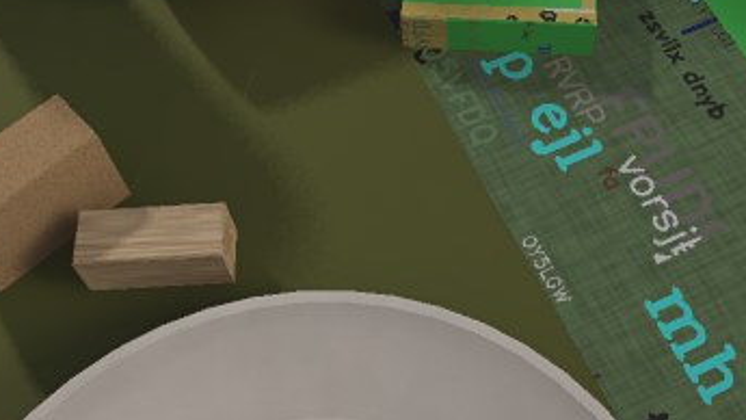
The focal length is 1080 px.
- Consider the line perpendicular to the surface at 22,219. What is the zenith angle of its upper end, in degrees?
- approx. 90 degrees
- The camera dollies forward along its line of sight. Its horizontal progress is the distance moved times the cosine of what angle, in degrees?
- approx. 61 degrees
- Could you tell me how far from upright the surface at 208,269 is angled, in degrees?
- approx. 0 degrees
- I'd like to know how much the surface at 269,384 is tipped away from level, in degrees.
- approx. 23 degrees
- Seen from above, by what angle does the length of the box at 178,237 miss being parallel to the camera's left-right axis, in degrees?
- approx. 1 degree
